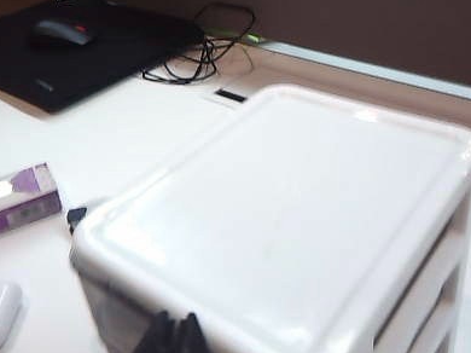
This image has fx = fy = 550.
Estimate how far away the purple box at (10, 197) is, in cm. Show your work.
Physical span ~ 5.0 cm
Endpoints: (4, 176), (20, 225)
Span in the image = sqrt((20 - 4)**2 + (225 - 176)**2) = 52 px
Depth = focal length * physical span / span in the image = 550 * 5.0 / 52 = 52.9 cm
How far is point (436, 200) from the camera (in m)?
0.237
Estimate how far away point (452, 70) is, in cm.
59.3
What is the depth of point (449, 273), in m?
0.294
